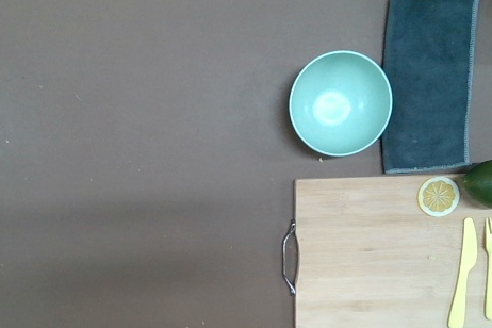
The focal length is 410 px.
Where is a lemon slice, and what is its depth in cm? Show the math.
Position in the image: (439, 193)
Endpoints: (417, 197), (459, 197)
Apparent size = 459 - 417 = 42 px
Real size ≈ 5.9 cm
Distance = focal length × real size / apparent size = 410 × 5.9 / 42 = 57.6 cm
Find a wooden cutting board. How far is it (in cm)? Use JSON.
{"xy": [378, 260], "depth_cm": 60.8}
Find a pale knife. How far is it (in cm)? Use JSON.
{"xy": [468, 259], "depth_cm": 60.3}
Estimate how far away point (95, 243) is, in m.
0.626
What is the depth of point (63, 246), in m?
0.628
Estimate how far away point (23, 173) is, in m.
0.612
